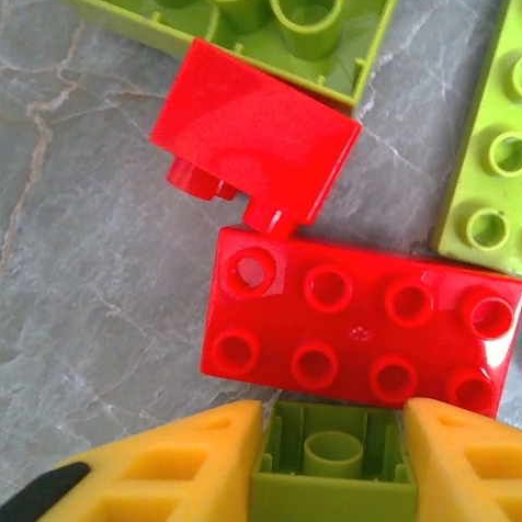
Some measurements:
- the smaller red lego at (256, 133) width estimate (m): 0.03
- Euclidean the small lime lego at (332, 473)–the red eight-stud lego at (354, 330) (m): 0.03
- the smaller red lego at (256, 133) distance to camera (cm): 7
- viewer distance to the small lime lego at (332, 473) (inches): 3
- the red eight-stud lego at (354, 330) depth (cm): 9
